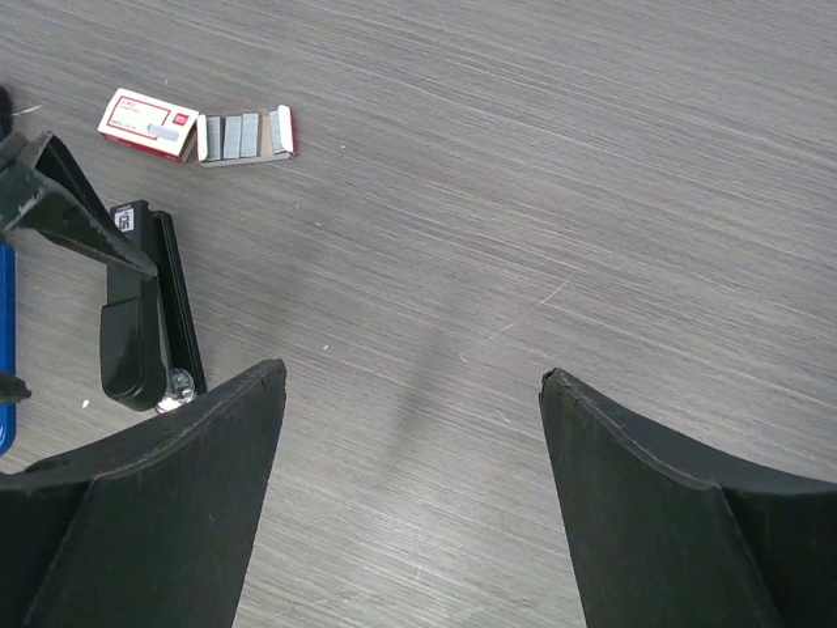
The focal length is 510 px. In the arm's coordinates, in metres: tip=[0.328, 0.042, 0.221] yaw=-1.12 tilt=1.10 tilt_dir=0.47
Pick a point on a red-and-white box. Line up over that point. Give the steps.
Red-and-white box: at (137, 121)
Where the gripper would land: (422, 408)
Offset right in the image ~ -0.216 m
Offset up in the image ~ 0.209 m
Image right, in the arm's axes = (cos(yaw), sin(yaw)) = (cos(-1.12), sin(-1.12)) = (0.436, -0.900)
Image up, in the arm's axes = (-sin(yaw), cos(yaw)) = (0.900, 0.436)
Move = offset right * image right + offset up * image up = -0.216 * (0.436, -0.900) + 0.209 * (0.900, 0.436) = (0.094, 0.286) m
New position = tip + move = (0.328, 0.042) + (0.094, 0.286) = (0.422, 0.328) m
Length of the move = sqrt(0.094**2 + 0.286**2) = 0.301 m
Lined up before moving (within 0.02 m)? 0.301 >= 0.02, so no
